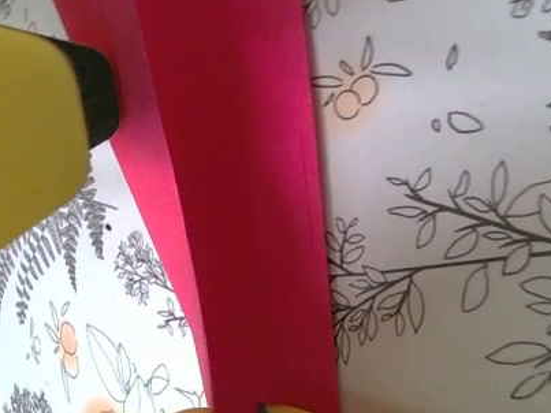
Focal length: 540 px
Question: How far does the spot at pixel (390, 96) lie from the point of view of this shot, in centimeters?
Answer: roughly 8.7 centimeters

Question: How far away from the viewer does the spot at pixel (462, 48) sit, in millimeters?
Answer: roughly 79 millimeters

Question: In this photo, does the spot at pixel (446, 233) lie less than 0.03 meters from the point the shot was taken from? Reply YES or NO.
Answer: NO

